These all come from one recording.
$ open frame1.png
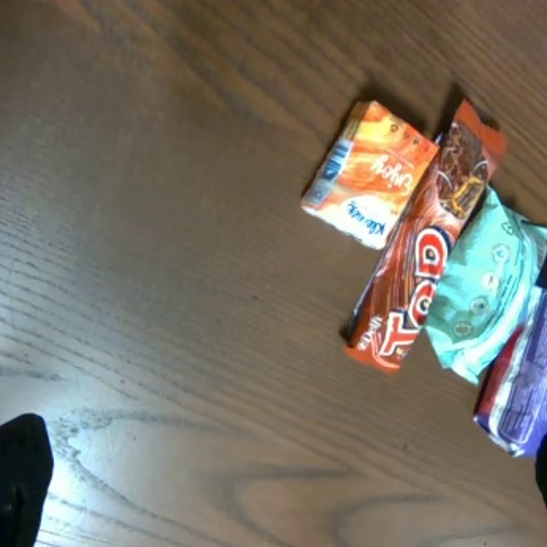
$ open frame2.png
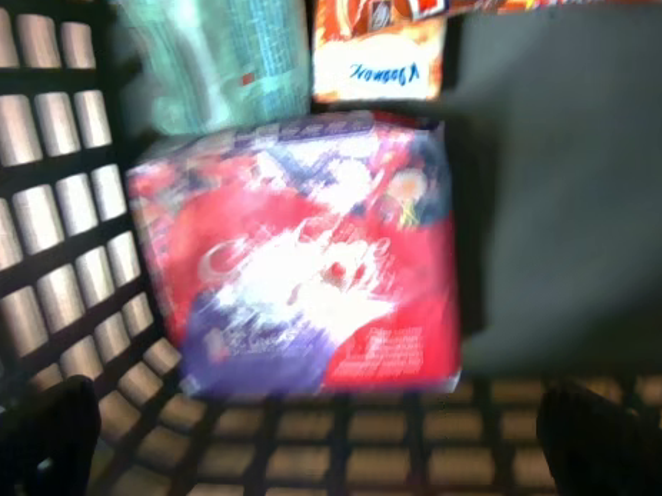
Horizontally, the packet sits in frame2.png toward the left.
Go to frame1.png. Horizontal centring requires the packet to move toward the left.
